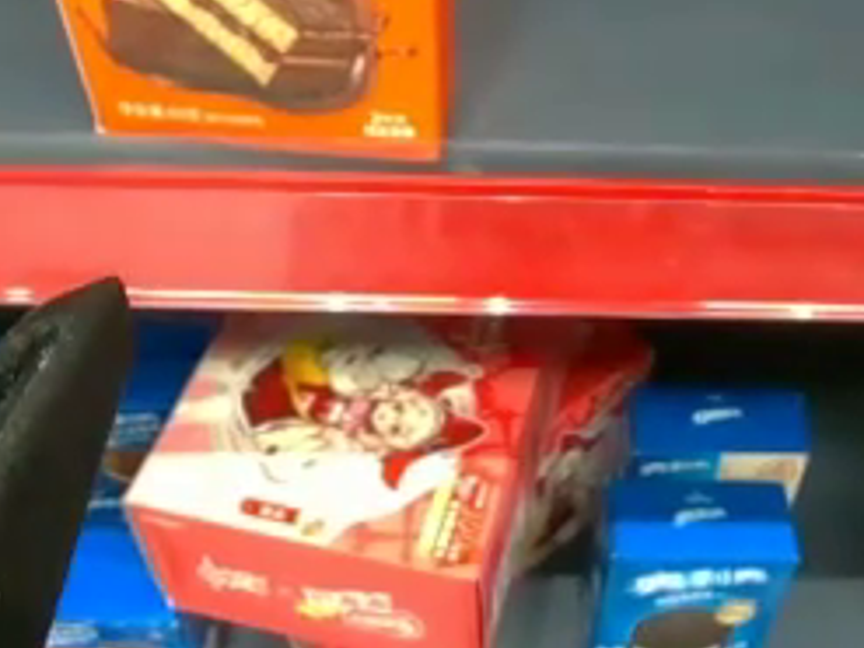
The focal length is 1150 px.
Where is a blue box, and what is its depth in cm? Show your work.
Pixel: (704, 551)
Edge pixels: (604, 575), (789, 584)
Size in pixels = sqrt((789 - 604)^2 + (584 - 575)^2) = 185 px
Physical size: about 9.7 cm
Depth = focal length * physical size / size in pixels = 1150 * 9.7 / 185 = 60.3 cm
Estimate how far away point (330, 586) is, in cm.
48.3
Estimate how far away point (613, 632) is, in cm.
64.0
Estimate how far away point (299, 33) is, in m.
0.303
